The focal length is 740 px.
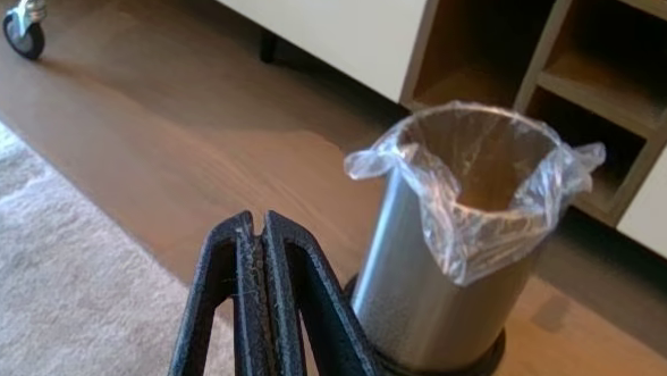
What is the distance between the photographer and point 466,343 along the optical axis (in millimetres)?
953

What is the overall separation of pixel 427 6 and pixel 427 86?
149 mm

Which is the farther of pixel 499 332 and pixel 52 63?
pixel 52 63

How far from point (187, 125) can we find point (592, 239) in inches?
27.84

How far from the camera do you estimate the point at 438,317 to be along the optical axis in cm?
92.3

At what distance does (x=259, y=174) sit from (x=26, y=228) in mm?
404

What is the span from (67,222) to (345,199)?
1.503 feet

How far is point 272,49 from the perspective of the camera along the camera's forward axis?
158.0cm

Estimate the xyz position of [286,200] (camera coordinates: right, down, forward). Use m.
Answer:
(-0.083, 0.023, 1.245)

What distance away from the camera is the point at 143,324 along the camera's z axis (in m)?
0.984

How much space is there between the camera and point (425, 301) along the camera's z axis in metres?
0.915

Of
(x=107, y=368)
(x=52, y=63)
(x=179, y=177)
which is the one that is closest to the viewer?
(x=107, y=368)

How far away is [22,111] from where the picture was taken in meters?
1.327

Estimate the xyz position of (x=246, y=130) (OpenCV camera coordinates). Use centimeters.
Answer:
(-16.4, -10.4, 137.9)

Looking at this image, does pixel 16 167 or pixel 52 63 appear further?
pixel 52 63

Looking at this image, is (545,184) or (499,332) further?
(499,332)

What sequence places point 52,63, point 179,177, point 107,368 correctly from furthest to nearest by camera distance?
1. point 52,63
2. point 179,177
3. point 107,368

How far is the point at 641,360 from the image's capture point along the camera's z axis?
1087 millimetres

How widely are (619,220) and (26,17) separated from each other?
1.102 m

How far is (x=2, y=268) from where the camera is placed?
1.017 metres

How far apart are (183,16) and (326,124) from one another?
0.485 meters

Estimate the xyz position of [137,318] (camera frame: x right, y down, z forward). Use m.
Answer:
(-0.271, 0.180, 0.989)

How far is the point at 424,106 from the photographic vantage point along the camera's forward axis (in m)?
1.264
